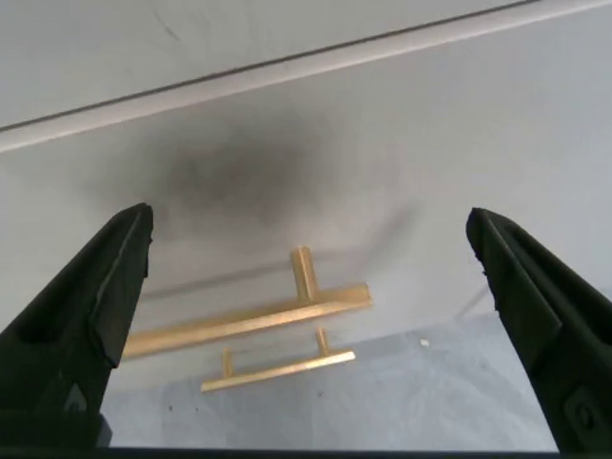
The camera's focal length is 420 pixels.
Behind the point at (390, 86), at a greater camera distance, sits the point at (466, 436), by 42.9 centimetres.
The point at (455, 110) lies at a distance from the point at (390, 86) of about 3.6 centimetres.
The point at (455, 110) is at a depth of 16.5 centimetres.
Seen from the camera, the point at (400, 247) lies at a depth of 27.3 centimetres.
